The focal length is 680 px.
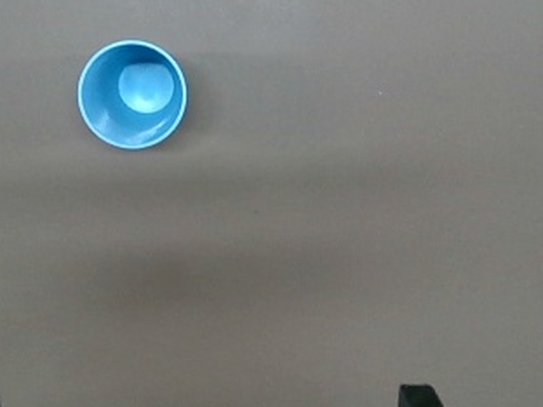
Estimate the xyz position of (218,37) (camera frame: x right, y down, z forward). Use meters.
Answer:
(-0.046, -0.144, 0.572)

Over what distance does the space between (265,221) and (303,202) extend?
0.128 feet

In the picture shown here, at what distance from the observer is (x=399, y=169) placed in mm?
619

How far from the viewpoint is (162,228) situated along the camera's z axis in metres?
0.615

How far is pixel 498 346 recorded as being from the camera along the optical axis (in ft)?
2.222

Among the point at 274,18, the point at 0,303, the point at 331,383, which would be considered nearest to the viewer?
the point at 274,18

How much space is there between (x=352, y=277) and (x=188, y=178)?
7.07 inches

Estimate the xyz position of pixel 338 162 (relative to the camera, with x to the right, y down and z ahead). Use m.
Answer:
(0.060, -0.038, 0.612)

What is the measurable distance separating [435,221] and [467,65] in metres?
0.146

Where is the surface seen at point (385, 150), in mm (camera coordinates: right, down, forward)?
(102, -49, 613)

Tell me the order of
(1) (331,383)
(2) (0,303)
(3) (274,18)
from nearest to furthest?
(3) (274,18) < (2) (0,303) < (1) (331,383)

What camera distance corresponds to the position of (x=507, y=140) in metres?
0.620

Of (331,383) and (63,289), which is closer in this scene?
(63,289)

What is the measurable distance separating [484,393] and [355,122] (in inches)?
11.99

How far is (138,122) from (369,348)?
308 millimetres

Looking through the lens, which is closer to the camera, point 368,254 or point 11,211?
point 11,211

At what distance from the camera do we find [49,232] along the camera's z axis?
60.6 cm

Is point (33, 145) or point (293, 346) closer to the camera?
point (33, 145)

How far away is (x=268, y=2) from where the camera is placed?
0.567 m

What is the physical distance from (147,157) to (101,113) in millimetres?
61

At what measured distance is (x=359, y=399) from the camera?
0.680m

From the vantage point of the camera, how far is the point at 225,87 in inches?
23.01

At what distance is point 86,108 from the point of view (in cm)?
53.7
